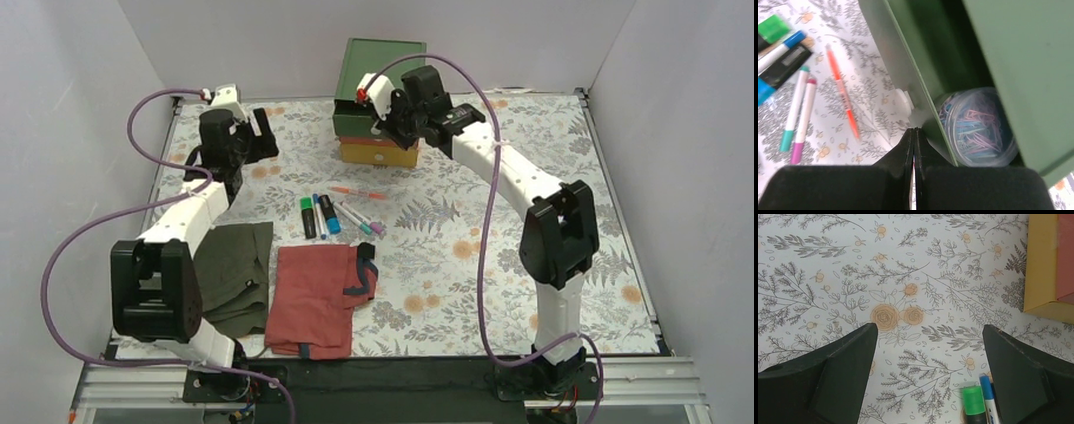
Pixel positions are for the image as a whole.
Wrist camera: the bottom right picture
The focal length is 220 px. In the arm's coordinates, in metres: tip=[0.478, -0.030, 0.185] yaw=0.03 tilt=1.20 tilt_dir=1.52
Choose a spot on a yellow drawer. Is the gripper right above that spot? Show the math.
Yellow drawer: pixel (1042, 256)
Spot straight below the gripper: (907, 351)
Gap right in the image ≈ 0.188 m
Gap up in the image ≈ 0.138 m
Image right, in the arm's axes = (cos(yaw), sin(yaw)) = (cos(0.03), sin(0.03)) = (1.000, 0.030)
Image up, in the arm's axes = (-sin(yaw), cos(yaw)) = (-0.030, 1.000)
Move = gap right × image right + gap up × image up = 0.188 × (1.000, 0.030) + 0.138 × (-0.030, 1.000) = (0.184, 0.144) m
New position = tip + move = (0.478, -0.030) + (0.184, 0.144) = (0.662, 0.114) m
Distance to move = √(0.184² + 0.144²) = 0.234 m
Lined up (within 0.02 m)? 0.234 ≥ 0.02, so no
